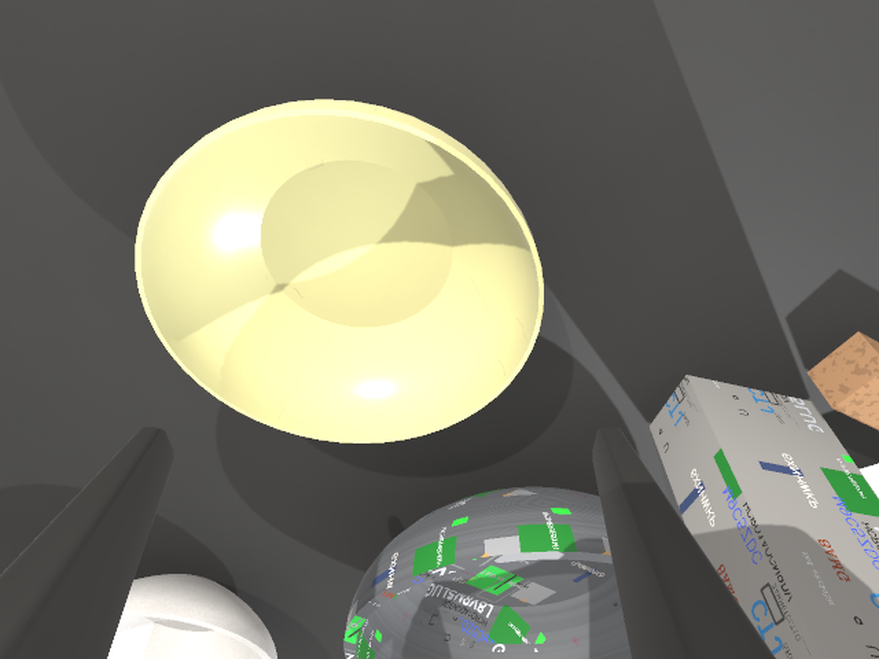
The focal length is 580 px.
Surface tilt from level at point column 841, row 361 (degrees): 90
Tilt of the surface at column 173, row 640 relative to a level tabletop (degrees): 38
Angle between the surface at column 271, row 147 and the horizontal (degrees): 38
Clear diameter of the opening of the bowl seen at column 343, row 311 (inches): 3.5
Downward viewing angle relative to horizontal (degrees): 52
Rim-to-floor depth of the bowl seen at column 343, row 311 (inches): 1.0
